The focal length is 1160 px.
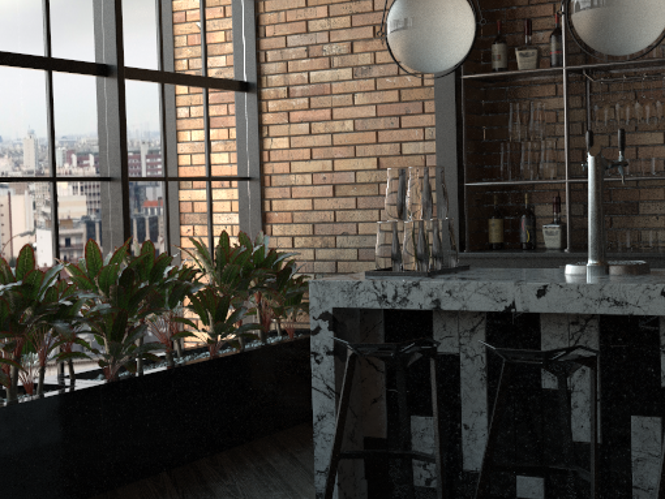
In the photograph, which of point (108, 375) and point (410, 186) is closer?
point (410, 186)

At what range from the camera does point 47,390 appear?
192 inches

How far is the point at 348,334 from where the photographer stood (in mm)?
4426

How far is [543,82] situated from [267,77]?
1.58 meters

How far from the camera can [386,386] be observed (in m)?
4.46

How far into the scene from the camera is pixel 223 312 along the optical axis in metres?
5.66

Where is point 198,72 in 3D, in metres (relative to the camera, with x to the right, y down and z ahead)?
(-0.74, -0.98, 6.37)

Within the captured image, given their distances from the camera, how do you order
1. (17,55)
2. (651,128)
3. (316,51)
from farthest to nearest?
(316,51)
(651,128)
(17,55)

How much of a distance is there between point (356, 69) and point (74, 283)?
2356mm

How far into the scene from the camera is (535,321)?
414cm

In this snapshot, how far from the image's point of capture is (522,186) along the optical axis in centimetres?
639

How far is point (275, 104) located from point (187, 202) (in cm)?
85

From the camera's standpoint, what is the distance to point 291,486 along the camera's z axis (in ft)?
15.9

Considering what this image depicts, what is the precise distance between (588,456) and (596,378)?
53 cm

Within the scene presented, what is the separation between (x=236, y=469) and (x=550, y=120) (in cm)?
252

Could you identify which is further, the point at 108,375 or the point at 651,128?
the point at 651,128

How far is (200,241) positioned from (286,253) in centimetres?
70

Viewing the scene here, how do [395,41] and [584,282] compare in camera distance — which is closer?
[584,282]

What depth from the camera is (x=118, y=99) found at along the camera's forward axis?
5.67m

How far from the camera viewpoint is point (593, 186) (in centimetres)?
414

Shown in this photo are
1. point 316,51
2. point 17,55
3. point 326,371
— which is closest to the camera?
point 326,371

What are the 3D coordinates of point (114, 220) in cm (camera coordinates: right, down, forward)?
(-109, -14, 573)

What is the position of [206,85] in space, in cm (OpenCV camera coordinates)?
(-70, -91, 641)
